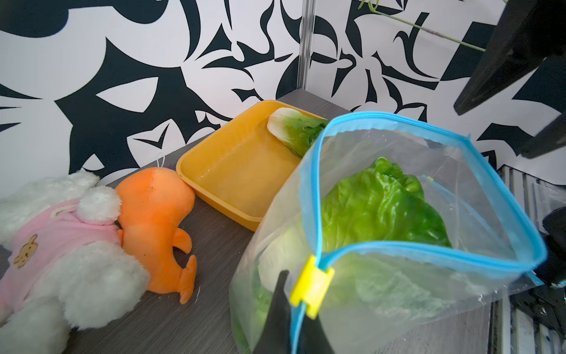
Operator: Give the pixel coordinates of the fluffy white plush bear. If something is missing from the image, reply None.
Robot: (76, 270)
